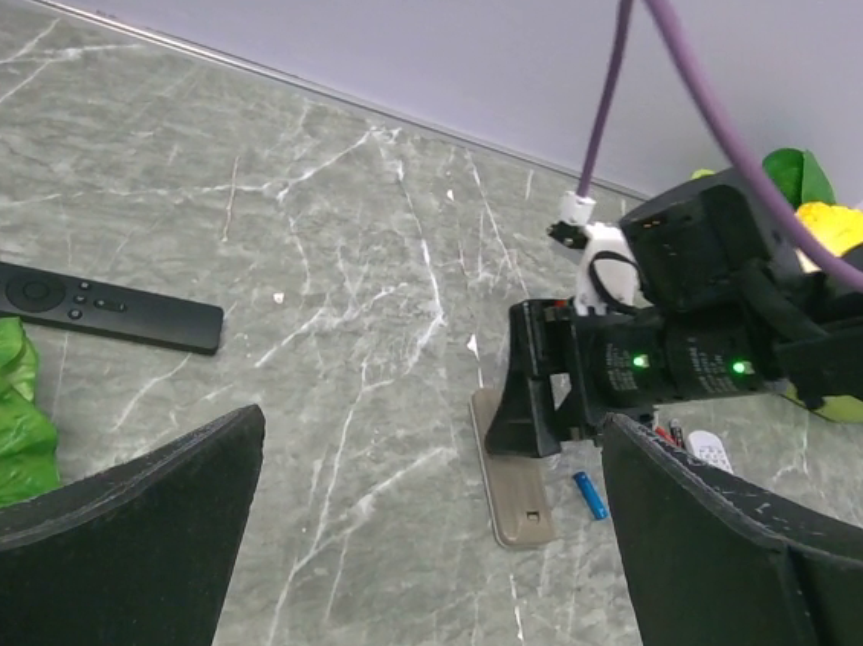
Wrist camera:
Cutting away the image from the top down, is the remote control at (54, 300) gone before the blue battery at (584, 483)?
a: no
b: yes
b
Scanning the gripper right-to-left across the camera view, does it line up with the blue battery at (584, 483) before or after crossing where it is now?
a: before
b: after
a
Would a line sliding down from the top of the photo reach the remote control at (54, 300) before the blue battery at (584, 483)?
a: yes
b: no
a
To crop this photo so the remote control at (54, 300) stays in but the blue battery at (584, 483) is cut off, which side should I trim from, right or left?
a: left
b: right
b
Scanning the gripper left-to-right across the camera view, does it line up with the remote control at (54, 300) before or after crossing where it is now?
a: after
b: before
b
